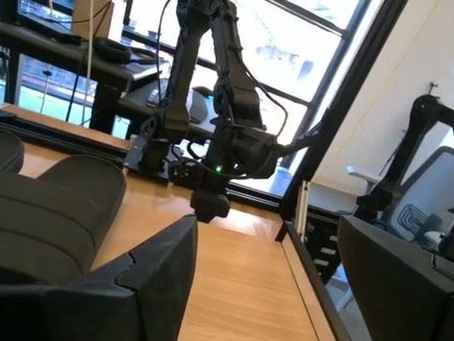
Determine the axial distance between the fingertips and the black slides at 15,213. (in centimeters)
8.1 cm.
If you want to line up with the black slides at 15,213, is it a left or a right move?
Left.
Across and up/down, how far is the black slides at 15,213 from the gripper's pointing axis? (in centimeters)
Left: 15.4 cm; down: 3.7 cm.
